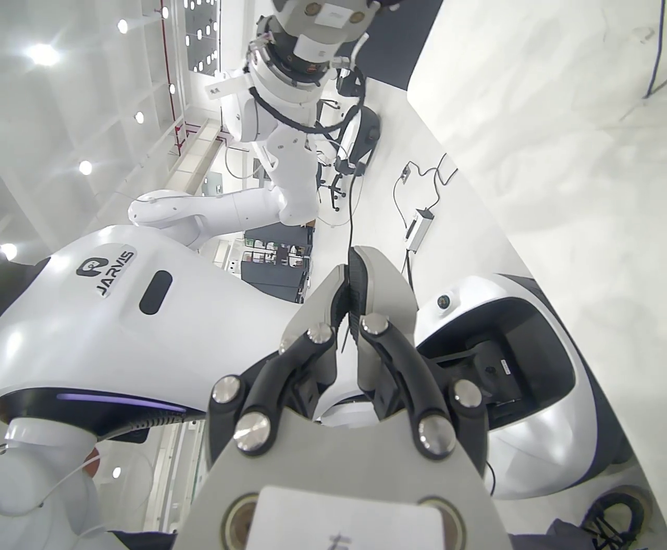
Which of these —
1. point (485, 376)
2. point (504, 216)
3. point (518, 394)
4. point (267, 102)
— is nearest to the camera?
point (267, 102)

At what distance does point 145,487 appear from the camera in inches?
124.84

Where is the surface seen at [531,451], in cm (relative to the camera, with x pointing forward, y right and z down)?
(50.0, 41.5, 41.3)

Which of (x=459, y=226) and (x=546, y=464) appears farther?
(x=459, y=226)

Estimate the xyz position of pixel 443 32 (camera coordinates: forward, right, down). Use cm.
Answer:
(47.1, 20.8, -45.4)

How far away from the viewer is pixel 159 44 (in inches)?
153.85

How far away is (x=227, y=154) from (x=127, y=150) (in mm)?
1946

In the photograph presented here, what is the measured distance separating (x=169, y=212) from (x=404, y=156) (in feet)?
6.187

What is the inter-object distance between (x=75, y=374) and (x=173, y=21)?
20.371 ft

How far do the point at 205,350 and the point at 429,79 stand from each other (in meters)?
0.638

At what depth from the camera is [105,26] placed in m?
2.815

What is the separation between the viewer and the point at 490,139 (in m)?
0.332

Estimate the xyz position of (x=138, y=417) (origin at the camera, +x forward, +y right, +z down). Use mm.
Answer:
(302, -264, 208)

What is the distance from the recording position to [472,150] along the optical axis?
1.182 feet

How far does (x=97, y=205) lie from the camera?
3310 millimetres

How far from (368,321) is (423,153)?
1899 mm

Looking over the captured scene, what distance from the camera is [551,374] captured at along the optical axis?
562 mm

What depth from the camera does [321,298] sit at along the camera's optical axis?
0.104 metres

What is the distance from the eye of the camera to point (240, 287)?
0.419m

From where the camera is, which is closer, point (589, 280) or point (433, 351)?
point (589, 280)

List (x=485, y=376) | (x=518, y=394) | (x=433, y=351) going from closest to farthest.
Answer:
(x=518, y=394) → (x=485, y=376) → (x=433, y=351)

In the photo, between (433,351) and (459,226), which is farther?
(459,226)

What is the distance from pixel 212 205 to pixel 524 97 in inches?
21.17
